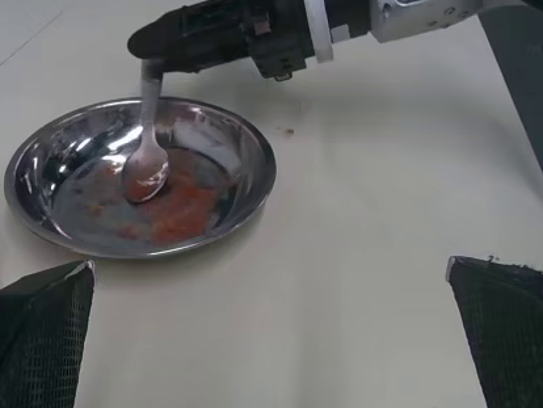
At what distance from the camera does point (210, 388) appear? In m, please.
0.20 m.

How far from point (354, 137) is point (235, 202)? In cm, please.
11 cm.

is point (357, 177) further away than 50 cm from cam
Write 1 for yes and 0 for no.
0

